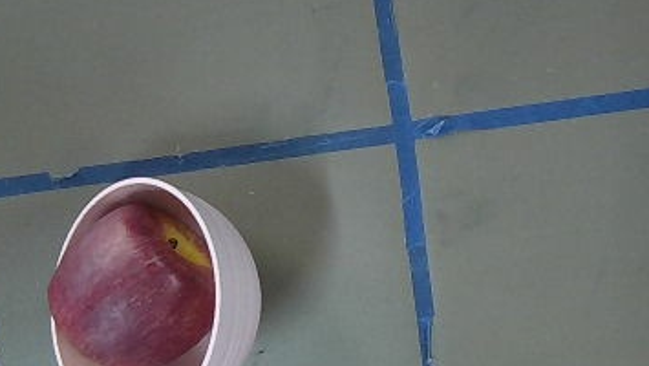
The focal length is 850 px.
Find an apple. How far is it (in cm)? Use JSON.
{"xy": [132, 288], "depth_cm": 39.0}
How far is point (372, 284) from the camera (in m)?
0.456
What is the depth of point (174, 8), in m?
0.432
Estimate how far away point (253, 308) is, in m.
0.405
